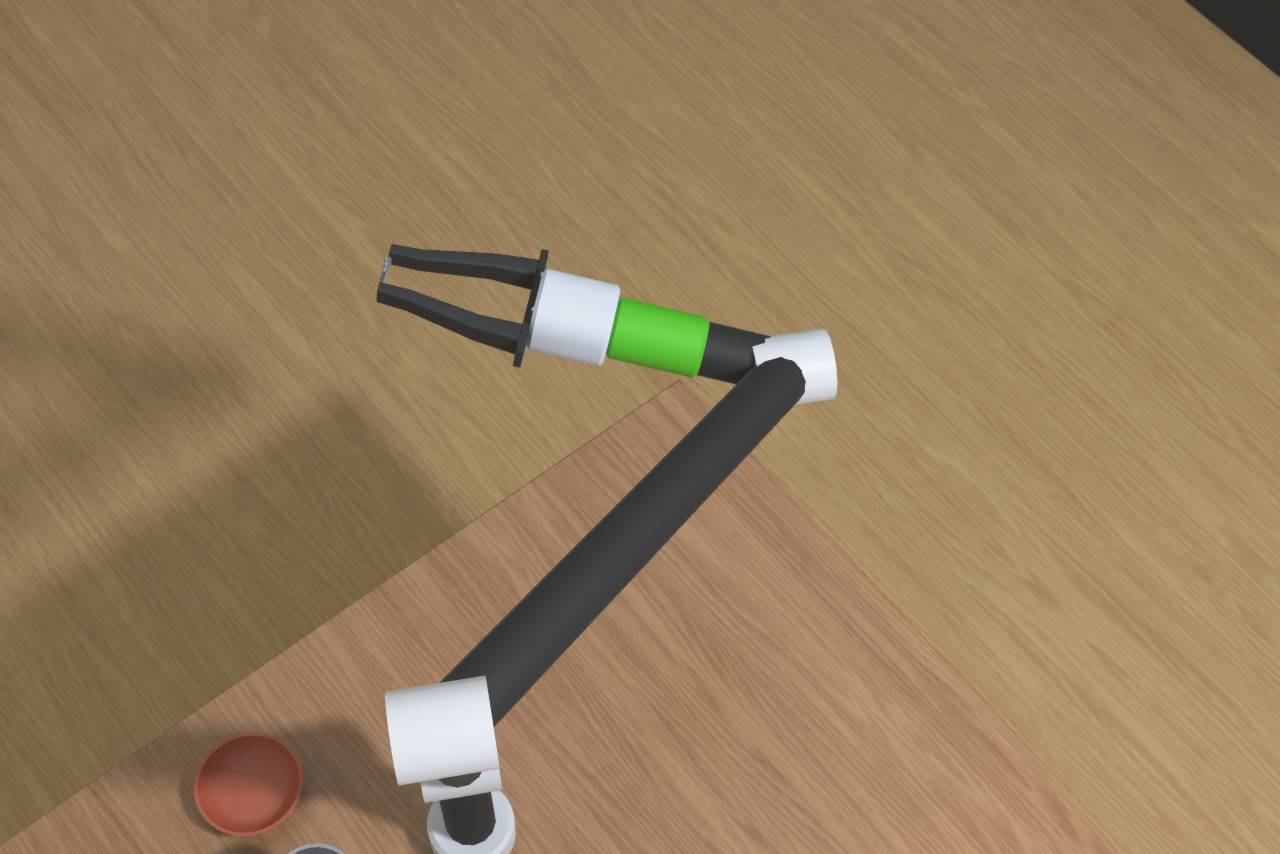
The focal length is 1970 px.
The range from the camera to the bowl at (248, 784) is 6 feet.
